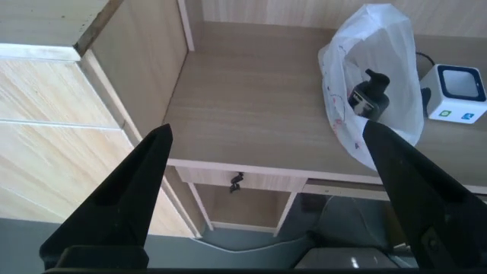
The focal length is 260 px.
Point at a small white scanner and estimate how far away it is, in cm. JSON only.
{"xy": [460, 93], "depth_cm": 52.6}
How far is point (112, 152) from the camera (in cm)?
47.3
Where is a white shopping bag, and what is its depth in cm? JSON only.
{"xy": [396, 46], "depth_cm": 55.2}
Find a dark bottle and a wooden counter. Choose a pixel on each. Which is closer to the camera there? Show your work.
Dark bottle: pixel (369, 91), depth ≈ 45.5 cm
Wooden counter: pixel (243, 99), depth ≈ 58.6 cm
Compare the depths: 45.5 < 58.6
Closer to the camera: dark bottle
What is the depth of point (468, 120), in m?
0.54
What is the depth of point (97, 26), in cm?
31.0
